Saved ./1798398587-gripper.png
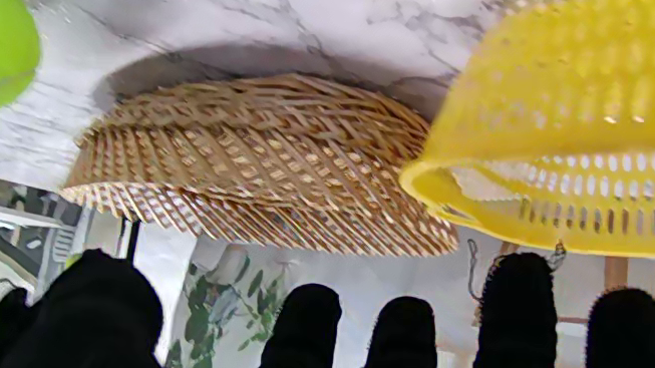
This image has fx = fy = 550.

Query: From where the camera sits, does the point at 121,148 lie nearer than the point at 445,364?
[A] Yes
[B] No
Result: [A]
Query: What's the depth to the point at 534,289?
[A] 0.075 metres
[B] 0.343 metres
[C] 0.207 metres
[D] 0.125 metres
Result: [D]
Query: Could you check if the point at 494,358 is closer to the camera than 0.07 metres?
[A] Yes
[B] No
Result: [B]
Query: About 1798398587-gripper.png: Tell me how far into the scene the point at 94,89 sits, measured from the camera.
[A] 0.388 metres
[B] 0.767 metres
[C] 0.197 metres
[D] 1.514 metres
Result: [A]
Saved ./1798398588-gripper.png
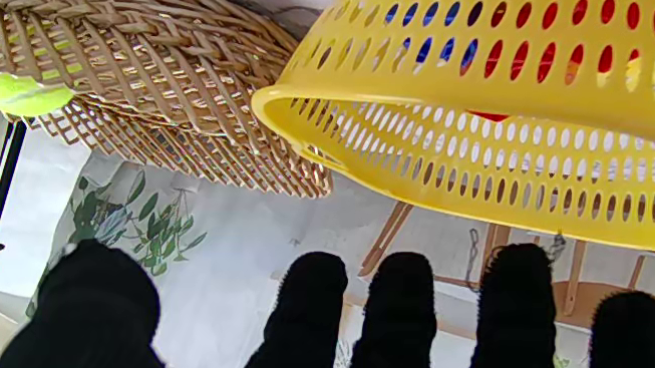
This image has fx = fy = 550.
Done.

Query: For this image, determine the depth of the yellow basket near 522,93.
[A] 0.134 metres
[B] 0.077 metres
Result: [A]
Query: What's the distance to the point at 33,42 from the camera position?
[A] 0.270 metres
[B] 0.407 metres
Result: [A]
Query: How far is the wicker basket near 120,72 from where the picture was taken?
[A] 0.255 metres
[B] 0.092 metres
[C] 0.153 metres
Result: [A]
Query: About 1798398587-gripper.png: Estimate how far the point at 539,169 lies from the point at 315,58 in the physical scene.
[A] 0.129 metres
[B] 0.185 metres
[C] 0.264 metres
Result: [A]
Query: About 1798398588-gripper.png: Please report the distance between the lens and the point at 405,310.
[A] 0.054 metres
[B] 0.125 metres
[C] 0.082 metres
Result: [B]
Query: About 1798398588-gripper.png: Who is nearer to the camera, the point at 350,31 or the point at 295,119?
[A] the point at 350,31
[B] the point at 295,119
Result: [A]
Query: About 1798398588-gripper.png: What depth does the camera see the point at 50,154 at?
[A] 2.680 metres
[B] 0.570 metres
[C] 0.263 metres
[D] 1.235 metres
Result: [D]
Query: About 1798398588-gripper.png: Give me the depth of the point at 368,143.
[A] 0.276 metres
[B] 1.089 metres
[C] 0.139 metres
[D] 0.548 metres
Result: [A]
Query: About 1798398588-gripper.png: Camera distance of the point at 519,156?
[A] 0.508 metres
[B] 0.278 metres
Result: [B]
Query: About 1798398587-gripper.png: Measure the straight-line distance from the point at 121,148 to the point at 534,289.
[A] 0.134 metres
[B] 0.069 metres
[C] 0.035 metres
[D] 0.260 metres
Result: [D]
